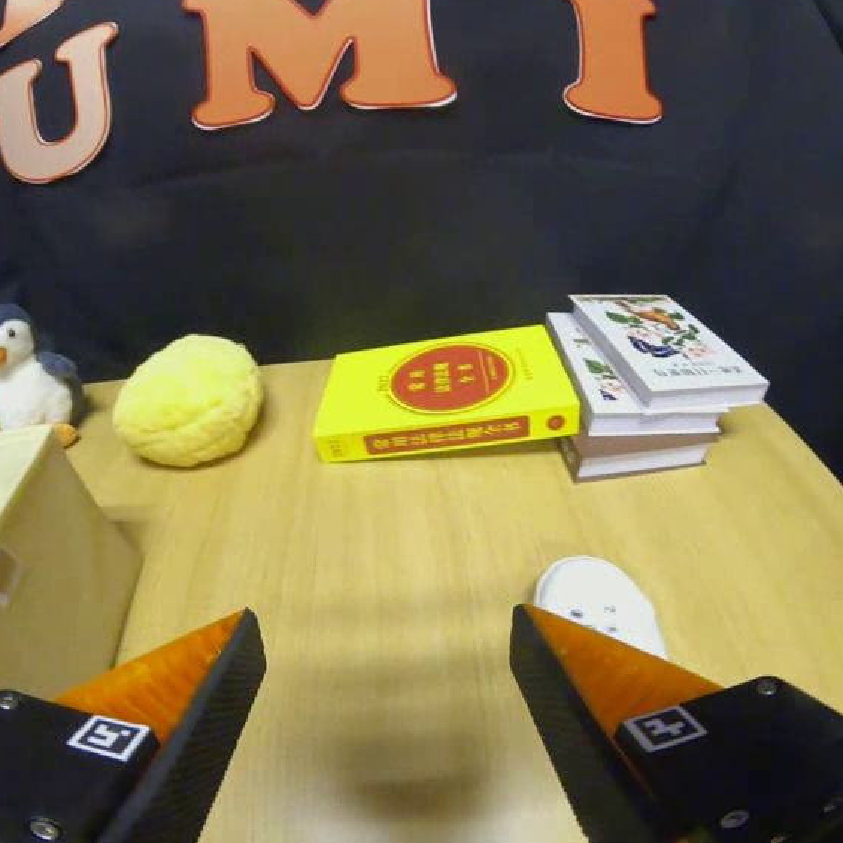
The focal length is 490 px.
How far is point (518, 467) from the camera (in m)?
0.48
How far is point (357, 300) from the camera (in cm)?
73.1
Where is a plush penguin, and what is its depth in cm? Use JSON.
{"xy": [14, 369], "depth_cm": 50.6}
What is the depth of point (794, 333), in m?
0.68
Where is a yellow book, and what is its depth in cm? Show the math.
Location: (443, 393)
Opposite edges: (317, 410), (569, 377)
Span in pixels = √((569 − 317)² + (410 − 377)²) = 254 px
True span ≈ 26.7 cm
Depth = focal length × true span / span in pixels = 490 × 26.7 / 254 = 51.5 cm
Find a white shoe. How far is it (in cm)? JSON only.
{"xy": [599, 603], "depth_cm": 27.7}
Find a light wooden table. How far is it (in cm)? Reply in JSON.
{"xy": [381, 534], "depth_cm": 41.6}
